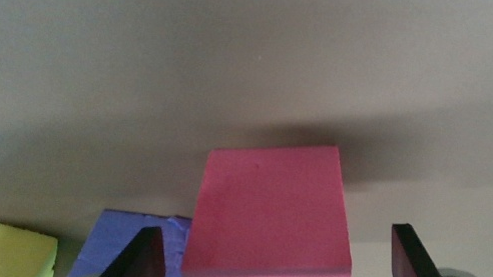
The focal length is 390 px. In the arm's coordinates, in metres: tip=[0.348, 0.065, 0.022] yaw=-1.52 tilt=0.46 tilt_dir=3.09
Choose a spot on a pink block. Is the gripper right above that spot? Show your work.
Pink block: at (267, 257)
Where the gripper would land: (278, 229)
Gap right in the image ≈ 0.000 m
Gap up in the image ≈ 0.019 m (measured in the arm's xy plane; from this camera angle, the point appears below the landing spot)
Image right, in the arm's axes = (cos(yaw), sin(yaw)) = (cos(-1.52), sin(-1.52)) = (0.051, -0.999)
Image up, in the arm's axes = (-sin(yaw), cos(yaw)) = (0.999, 0.051)
Move = gap right × image right + gap up × image up = 0.000 × (0.051, -0.999) + 0.019 × (0.999, 0.051) = (0.019, 0.001) m
New position = tip + move = (0.348, 0.065) + (0.019, 0.001) = (0.367, 0.066) m
Length of the move = √(0.019² + 0.001²) = 0.019 m
Lined up (within 0.02 m)? 0.019 < 0.02, so yes
